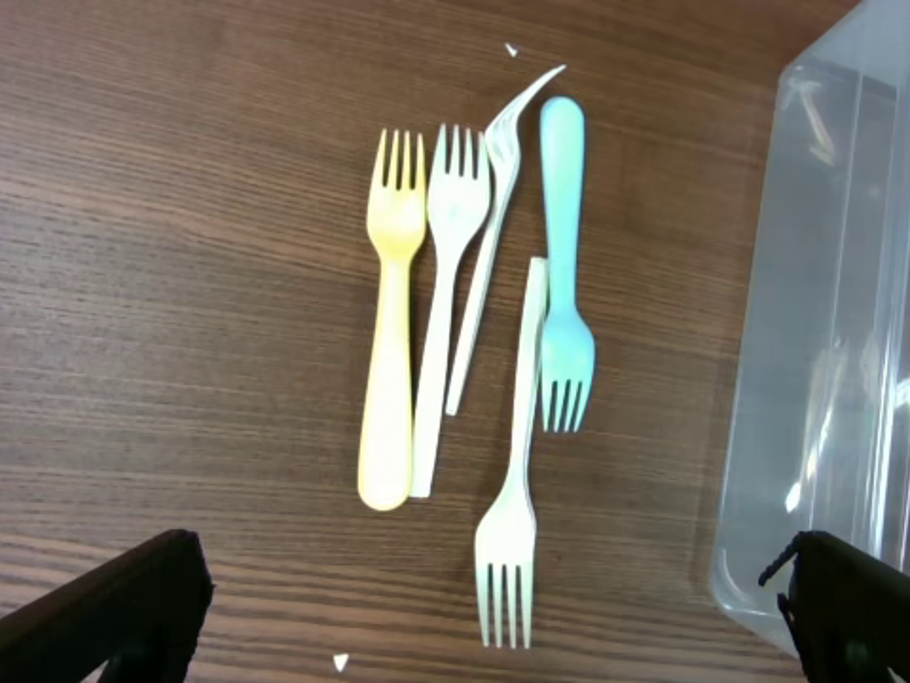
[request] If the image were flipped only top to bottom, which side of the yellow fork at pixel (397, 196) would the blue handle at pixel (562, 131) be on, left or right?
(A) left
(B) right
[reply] B
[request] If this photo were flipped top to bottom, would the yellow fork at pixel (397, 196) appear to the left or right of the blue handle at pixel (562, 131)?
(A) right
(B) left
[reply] B
